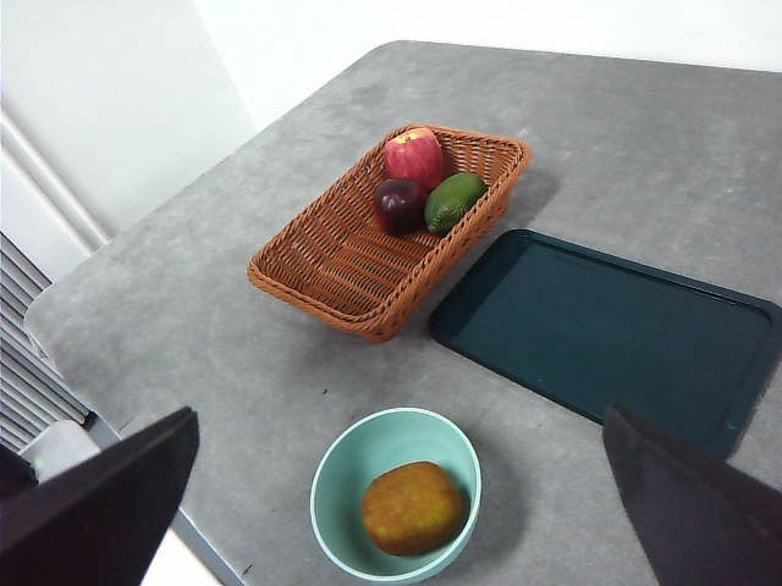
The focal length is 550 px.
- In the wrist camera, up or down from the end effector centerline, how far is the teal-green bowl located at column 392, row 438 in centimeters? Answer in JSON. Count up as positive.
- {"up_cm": -19.0}
